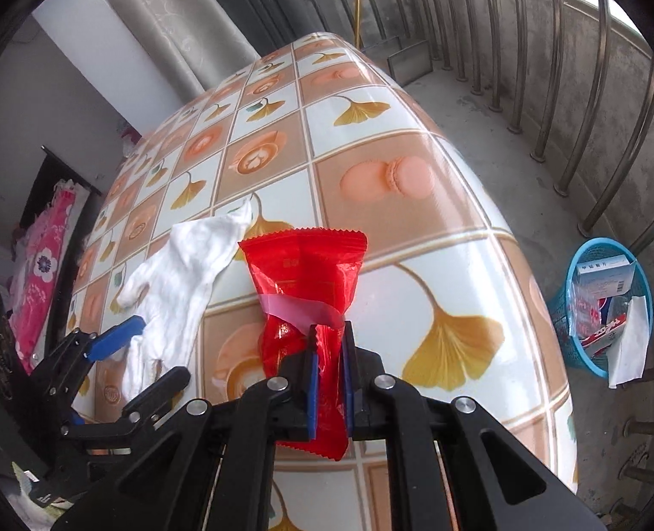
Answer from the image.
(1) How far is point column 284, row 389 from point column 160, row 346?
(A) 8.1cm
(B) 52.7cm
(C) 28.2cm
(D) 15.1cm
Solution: (D) 15.1cm
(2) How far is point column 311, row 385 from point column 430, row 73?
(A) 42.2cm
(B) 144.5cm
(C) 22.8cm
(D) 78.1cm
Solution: (B) 144.5cm
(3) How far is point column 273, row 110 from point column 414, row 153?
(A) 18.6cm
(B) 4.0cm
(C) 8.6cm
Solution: (A) 18.6cm
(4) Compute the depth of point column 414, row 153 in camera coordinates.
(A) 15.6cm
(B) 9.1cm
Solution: (A) 15.6cm
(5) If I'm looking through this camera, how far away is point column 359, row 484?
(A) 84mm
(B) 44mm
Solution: (A) 84mm
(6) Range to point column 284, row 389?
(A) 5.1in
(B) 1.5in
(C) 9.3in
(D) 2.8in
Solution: (D) 2.8in
